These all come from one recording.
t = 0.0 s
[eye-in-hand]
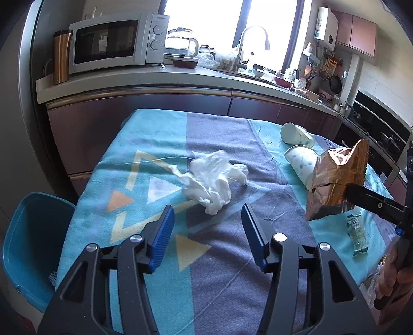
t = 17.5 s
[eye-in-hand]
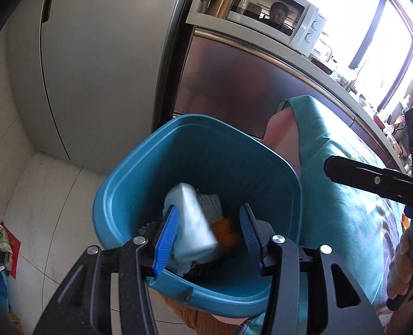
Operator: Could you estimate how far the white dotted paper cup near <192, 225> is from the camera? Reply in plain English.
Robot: Measured from the camera, the white dotted paper cup near <192, 225> is 16.1 centimeters away.
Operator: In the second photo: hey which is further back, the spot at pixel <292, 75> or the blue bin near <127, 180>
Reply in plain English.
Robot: In terms of distance to the camera, between the spot at pixel <292, 75> and the blue bin near <127, 180> the larger belongs to the spot at pixel <292, 75>.
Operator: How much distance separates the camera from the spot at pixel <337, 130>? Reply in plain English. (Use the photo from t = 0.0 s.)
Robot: The distance from the camera to the spot at pixel <337, 130> is 120.4 centimeters.
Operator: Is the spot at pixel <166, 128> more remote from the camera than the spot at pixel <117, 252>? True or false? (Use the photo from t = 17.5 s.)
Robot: true
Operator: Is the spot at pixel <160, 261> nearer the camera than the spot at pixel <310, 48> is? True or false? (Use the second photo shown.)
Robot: true
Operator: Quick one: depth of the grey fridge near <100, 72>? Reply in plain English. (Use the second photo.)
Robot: The distance between the lens and the grey fridge near <100, 72> is 35.6 centimeters.
